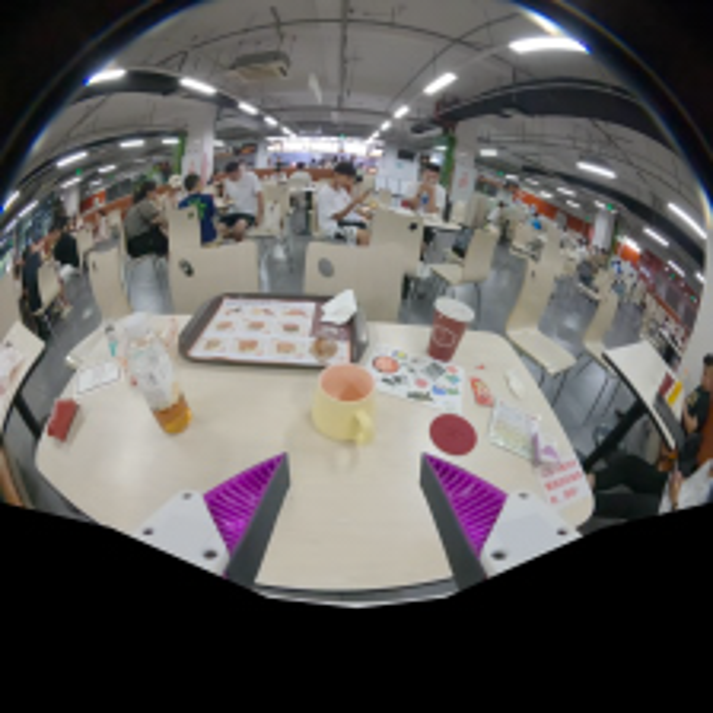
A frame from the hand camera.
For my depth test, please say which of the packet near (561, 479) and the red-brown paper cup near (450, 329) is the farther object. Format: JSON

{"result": "red-brown paper cup"}

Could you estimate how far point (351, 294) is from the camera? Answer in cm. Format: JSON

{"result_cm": 72.8}

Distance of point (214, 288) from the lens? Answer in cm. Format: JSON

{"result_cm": 85.9}

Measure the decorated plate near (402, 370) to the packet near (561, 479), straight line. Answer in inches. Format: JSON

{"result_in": 15.9}

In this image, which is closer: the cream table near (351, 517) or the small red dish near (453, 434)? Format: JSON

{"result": "cream table"}

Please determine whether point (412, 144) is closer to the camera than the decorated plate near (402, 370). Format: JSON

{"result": false}

